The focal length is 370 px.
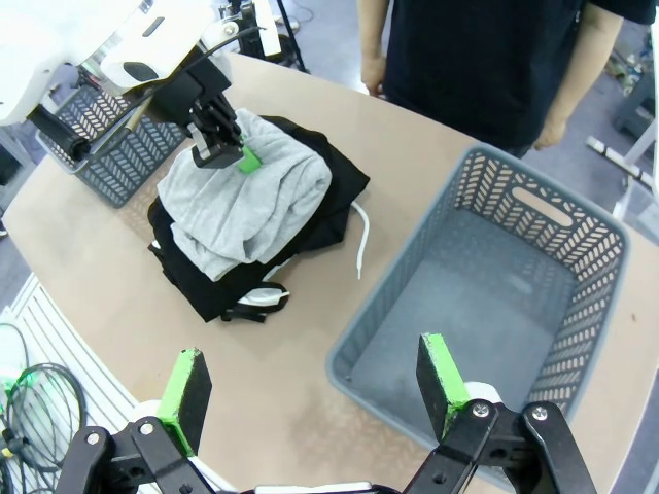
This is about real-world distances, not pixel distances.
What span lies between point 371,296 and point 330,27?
2.336 m

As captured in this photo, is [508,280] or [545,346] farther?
[508,280]

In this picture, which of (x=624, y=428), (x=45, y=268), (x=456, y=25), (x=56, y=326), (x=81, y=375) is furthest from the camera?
(x=56, y=326)

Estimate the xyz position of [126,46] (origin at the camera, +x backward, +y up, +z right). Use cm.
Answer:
(-21.0, 14.9, -14.5)

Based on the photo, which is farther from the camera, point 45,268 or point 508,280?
point 45,268

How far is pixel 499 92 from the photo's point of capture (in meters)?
0.540

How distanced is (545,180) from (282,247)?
0.989 ft

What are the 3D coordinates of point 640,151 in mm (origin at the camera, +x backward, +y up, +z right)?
(-1329, 513, 1532)

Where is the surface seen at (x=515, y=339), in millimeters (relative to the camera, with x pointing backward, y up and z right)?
(-414, -102, 227)

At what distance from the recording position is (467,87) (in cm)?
56.9

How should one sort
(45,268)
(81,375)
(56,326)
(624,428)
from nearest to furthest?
1. (624,428)
2. (45,268)
3. (81,375)
4. (56,326)

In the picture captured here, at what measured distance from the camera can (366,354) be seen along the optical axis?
16.84 inches

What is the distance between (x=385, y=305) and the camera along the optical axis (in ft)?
1.305

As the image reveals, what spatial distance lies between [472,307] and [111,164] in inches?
21.69

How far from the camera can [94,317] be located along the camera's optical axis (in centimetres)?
48.8

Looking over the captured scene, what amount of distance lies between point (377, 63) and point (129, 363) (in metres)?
0.743

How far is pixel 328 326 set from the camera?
1.480 feet

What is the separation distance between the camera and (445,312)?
0.437 meters

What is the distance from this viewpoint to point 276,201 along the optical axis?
37.6 centimetres

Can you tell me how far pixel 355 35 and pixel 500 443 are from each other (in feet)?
7.953

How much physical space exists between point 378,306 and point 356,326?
41 mm

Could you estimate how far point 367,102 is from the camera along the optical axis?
0.594 m

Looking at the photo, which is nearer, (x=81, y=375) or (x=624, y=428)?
(x=624, y=428)
